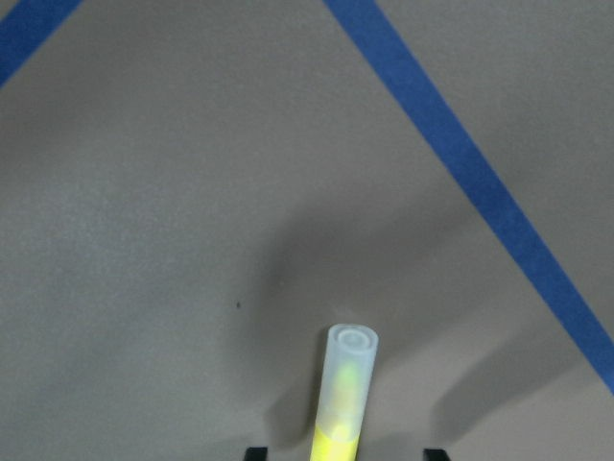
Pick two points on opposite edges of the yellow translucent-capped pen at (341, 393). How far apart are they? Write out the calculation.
Actual span ≈ 1.6 cm
Opposite edges: (320, 390), (367, 397)
Span in the image = √((367 − 320)² + (397 − 390)²) = 48 px
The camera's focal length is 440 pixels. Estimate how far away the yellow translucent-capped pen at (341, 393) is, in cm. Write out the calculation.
Depth = focal length × actual span ÷ span in the image = 440 × 1.6 ÷ 48 = 14.7 cm
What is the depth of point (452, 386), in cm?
15.6
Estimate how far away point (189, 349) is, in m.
0.148
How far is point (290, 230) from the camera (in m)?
0.134
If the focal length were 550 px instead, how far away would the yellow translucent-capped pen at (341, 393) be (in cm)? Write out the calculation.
Depth = focal length × actual span ÷ span in the image = 550 × 1.6 ÷ 48 = 18.3 cm
